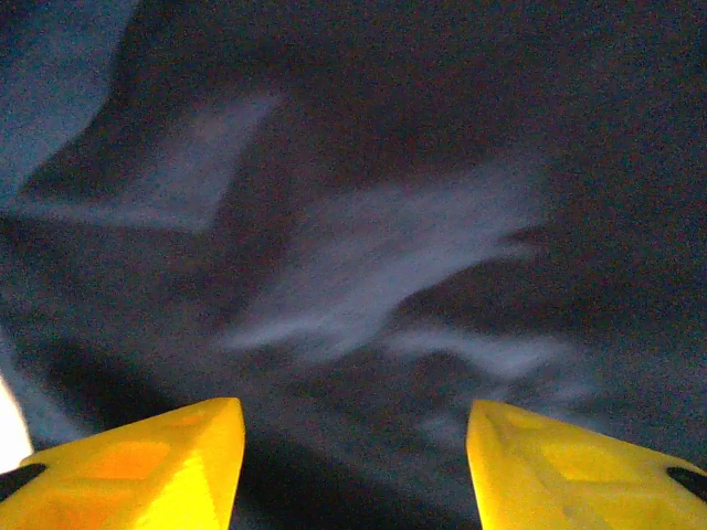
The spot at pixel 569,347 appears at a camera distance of 0.115 metres.
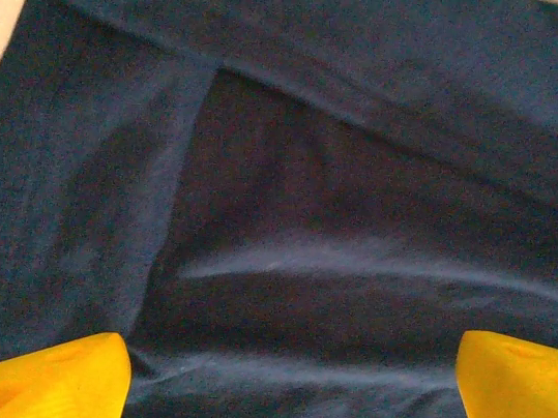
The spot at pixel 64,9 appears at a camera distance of 0.136 metres.
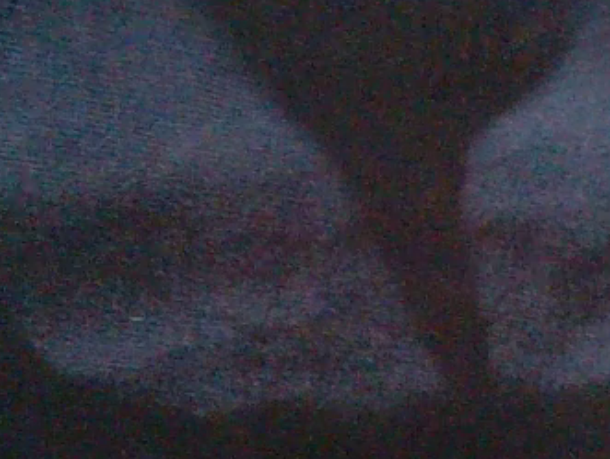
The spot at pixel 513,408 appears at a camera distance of 0.089 metres.
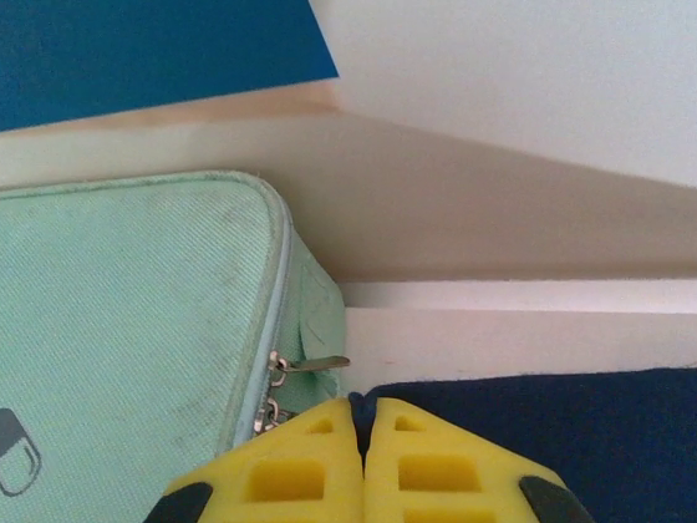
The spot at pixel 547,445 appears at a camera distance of 0.157 metres.
